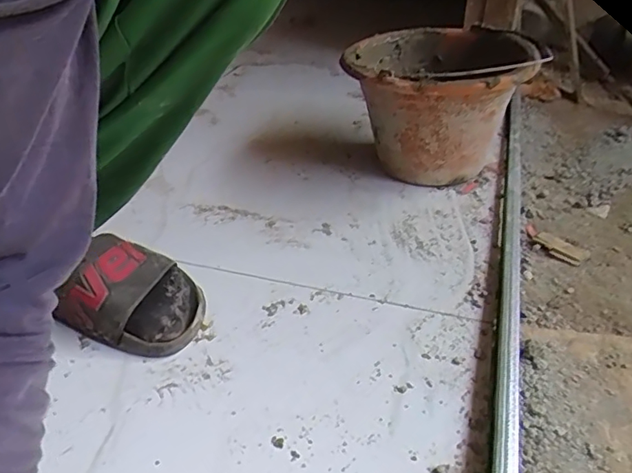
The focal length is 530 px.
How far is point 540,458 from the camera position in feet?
1.455

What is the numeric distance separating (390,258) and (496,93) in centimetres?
22.8

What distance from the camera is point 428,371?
458 millimetres

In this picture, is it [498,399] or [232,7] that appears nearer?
[232,7]

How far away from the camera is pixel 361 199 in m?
0.696

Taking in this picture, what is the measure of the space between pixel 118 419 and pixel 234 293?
17.2cm

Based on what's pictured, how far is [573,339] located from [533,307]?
60 millimetres

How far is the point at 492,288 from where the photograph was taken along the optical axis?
0.543 m

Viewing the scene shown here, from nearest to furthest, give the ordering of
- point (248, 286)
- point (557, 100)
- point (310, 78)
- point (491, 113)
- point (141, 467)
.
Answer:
point (141, 467) < point (248, 286) < point (491, 113) < point (557, 100) < point (310, 78)

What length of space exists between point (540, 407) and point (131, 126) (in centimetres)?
42.1

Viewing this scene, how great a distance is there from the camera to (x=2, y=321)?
23.1 centimetres

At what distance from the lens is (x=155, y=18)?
0.887 ft

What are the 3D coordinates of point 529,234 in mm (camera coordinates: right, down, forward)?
(298, -2, 739)

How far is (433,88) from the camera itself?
1.918 ft

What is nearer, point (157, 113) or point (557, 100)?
point (157, 113)

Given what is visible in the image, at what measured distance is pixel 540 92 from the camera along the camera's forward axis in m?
1.012

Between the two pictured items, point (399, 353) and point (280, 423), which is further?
point (399, 353)

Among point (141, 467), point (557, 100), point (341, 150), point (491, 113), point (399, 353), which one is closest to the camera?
point (141, 467)

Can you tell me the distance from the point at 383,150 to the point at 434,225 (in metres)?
0.139

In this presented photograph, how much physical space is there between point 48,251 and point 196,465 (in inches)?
8.51

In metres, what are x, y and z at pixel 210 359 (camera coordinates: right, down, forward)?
(-0.095, 0.111, 0.475)

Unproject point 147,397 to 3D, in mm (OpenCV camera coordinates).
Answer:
(-141, 135, 441)

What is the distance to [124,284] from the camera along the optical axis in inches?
19.47
